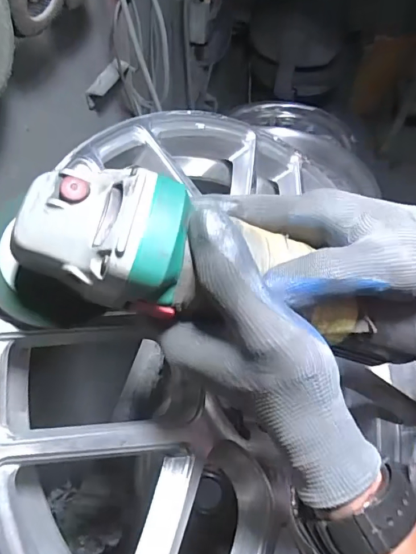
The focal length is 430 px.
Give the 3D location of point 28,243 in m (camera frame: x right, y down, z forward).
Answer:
(-0.092, -0.017, 0.212)

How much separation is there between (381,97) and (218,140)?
65.25 inches

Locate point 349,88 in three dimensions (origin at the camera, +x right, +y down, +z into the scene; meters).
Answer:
(0.589, -0.792, 1.776)

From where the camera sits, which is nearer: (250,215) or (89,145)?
(250,215)

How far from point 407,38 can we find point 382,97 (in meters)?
0.253

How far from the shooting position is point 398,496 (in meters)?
0.227

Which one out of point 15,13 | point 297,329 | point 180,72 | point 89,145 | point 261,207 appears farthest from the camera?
point 180,72

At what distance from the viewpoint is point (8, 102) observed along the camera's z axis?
0.512 meters

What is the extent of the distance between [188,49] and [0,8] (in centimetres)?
98.5

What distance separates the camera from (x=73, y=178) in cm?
22.3

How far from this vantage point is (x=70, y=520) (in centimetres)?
47.4

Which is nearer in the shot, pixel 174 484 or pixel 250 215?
pixel 250 215

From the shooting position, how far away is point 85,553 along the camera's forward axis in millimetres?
476

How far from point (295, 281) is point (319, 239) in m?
0.051

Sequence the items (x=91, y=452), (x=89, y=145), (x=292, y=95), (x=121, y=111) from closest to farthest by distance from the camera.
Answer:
(x=91, y=452) → (x=89, y=145) → (x=121, y=111) → (x=292, y=95)

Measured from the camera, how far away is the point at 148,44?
0.728 meters

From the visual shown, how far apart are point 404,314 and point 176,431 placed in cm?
18.0

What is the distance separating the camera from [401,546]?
8.61 inches

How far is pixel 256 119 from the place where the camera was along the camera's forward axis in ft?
4.829

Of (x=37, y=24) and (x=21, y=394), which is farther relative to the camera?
(x=37, y=24)

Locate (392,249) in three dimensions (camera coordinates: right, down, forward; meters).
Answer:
(0.095, -0.015, 0.226)

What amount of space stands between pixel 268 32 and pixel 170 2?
582 millimetres

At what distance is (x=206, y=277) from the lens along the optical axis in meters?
0.207
